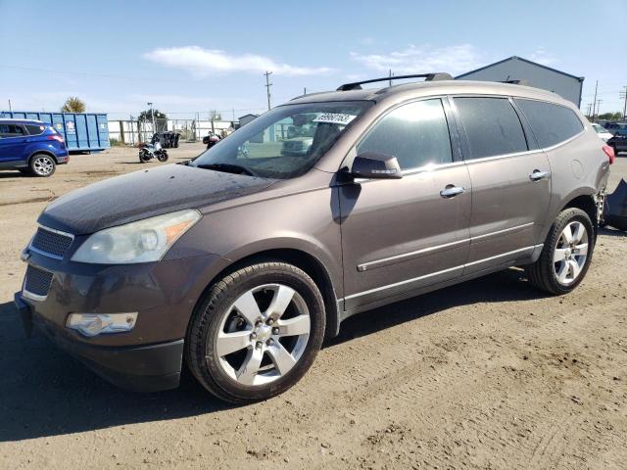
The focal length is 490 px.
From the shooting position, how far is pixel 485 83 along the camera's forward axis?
404cm

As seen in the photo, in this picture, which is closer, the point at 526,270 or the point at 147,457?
the point at 147,457

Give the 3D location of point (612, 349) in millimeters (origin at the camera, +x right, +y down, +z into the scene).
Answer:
(2063, 787, 3404)

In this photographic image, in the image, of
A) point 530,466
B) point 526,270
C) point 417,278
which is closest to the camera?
point 530,466

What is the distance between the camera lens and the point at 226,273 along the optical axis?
8.46 ft

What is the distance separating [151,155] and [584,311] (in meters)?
19.2

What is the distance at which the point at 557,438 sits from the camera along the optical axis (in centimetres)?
243

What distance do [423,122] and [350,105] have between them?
526mm

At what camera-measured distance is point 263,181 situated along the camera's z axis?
2.90 metres

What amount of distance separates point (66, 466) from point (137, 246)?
1.05m

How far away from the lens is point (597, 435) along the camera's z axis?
8.06 feet

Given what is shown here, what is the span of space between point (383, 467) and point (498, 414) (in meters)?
0.78

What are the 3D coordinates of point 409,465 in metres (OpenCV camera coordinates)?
(0.43, 1.05, 2.25)

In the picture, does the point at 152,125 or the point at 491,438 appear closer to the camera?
the point at 491,438

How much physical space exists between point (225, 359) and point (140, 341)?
0.49m

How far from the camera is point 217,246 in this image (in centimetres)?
249

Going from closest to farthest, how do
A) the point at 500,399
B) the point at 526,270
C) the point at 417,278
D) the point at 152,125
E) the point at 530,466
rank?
1. the point at 530,466
2. the point at 500,399
3. the point at 417,278
4. the point at 526,270
5. the point at 152,125

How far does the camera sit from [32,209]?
355 inches

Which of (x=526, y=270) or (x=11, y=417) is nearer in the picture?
(x=11, y=417)

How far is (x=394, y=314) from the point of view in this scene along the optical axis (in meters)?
4.01

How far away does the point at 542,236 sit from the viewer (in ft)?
13.6

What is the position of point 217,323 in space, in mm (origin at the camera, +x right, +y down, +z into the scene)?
(-494, 454, 2531)

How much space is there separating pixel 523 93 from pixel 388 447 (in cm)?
322
